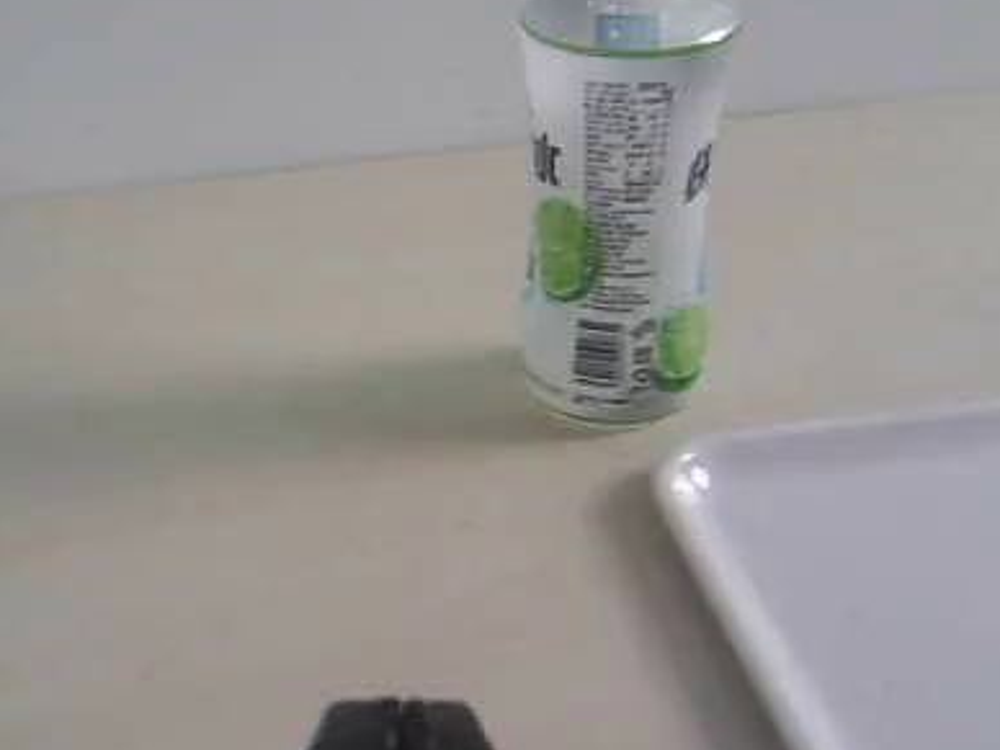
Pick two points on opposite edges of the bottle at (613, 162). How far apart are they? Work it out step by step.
Physical size ≈ 5.6 cm
Endpoints: (532, 162), (712, 162)
Size in pixels = 712 − 532 = 180 px
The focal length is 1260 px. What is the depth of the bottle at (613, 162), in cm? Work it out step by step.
Distance from the camera = focal length × physical size / size in pixels = 1260 × 5.6 / 180 = 39.2 cm
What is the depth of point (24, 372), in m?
0.506
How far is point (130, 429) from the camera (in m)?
0.467
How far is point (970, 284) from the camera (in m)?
0.516
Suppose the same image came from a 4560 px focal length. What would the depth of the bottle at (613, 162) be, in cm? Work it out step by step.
Distance from the camera = focal length × physical size / size in pixels = 4560 × 5.6 / 180 = 141.9 cm
